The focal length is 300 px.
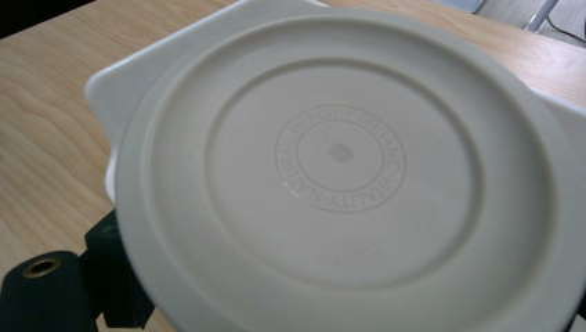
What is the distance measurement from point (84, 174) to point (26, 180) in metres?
0.04

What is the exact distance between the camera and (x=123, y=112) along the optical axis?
0.14m

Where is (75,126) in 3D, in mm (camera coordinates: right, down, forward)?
(-173, -31, 238)

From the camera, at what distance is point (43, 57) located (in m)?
0.29

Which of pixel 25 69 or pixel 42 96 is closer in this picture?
pixel 42 96

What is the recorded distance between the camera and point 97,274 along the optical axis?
0.06 metres

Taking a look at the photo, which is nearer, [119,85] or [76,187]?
[119,85]

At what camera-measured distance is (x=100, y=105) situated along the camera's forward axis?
13.3 cm

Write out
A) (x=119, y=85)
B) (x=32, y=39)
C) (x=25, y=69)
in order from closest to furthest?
(x=119, y=85)
(x=25, y=69)
(x=32, y=39)

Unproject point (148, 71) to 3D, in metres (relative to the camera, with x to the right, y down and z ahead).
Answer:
(-0.071, -0.047, 0.148)

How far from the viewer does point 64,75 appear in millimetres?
275

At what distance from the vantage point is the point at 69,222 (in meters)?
0.19

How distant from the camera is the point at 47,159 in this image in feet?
0.72

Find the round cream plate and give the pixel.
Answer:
(346, 173)

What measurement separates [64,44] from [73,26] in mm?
34

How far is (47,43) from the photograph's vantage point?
0.30m

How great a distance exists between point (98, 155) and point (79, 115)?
53mm
